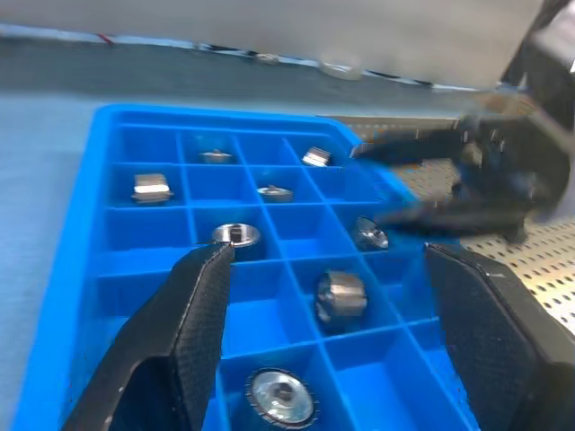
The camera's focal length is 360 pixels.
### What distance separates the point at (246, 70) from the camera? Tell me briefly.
62.6 centimetres or so.

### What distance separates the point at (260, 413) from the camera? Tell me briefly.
15.1 centimetres or so.

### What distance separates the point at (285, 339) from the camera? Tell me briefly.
20.7 centimetres or so.

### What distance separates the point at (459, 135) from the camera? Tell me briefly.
22.9 centimetres or so.

